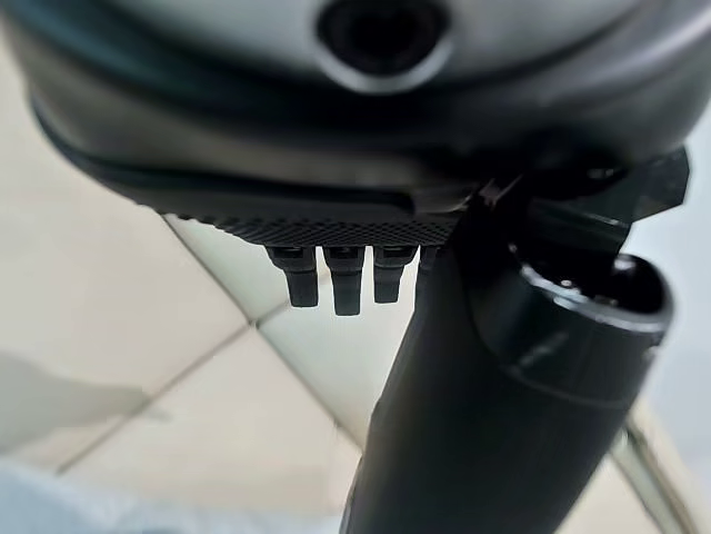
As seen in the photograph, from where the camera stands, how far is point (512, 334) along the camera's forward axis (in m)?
0.07

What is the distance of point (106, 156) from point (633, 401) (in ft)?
0.39

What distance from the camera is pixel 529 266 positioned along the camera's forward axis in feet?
0.24

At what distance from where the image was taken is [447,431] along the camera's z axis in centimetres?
8.2

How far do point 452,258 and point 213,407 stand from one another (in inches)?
15.44

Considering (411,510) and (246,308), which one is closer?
(411,510)

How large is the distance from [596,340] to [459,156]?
0.147 ft

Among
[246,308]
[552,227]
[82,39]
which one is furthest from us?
[246,308]

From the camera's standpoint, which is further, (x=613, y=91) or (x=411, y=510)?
(x=411, y=510)

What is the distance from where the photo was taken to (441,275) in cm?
8.4

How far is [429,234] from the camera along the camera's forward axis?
9.2 cm

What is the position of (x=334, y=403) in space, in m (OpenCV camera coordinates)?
(-0.059, 0.196, 0.536)

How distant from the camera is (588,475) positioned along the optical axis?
0.270ft

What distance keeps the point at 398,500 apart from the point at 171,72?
0.340 feet

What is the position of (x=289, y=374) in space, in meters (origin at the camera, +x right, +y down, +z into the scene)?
(-0.122, 0.139, 0.497)

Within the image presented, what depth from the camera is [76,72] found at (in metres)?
0.05

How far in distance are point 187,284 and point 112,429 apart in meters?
0.19

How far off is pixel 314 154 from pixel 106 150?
38mm

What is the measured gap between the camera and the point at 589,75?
0.05 m

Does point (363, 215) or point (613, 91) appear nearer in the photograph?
point (613, 91)

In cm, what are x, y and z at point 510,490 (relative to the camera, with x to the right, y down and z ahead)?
(3.3, 5.0, 8.0)

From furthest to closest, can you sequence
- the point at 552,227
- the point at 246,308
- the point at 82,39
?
the point at 246,308 > the point at 552,227 > the point at 82,39

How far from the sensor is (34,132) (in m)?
0.34
